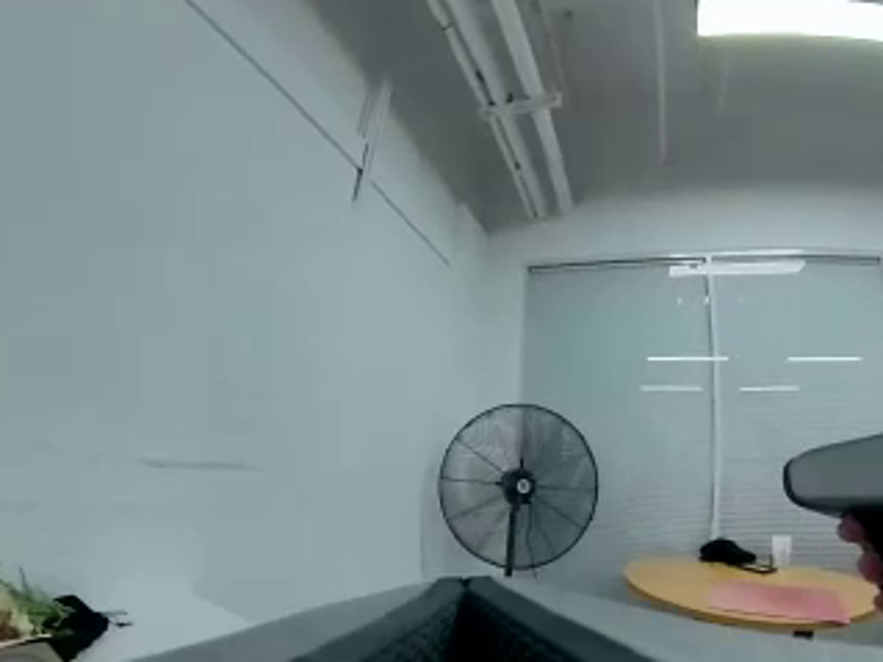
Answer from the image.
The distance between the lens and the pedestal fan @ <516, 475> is 1.99 meters.
